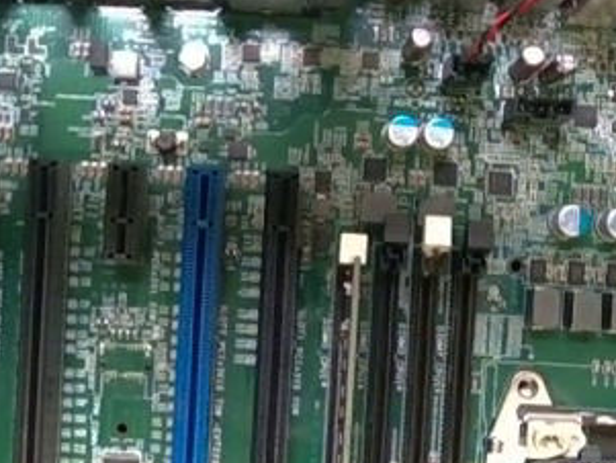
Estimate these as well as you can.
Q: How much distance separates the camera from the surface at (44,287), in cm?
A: About 20.5 cm.
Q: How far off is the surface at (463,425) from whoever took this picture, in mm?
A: The camera is 213 mm from the surface at (463,425).
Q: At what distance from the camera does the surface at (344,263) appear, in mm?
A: The depth is 202 mm.
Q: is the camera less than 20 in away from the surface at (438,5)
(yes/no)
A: Yes
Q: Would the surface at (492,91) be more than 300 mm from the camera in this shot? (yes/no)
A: No
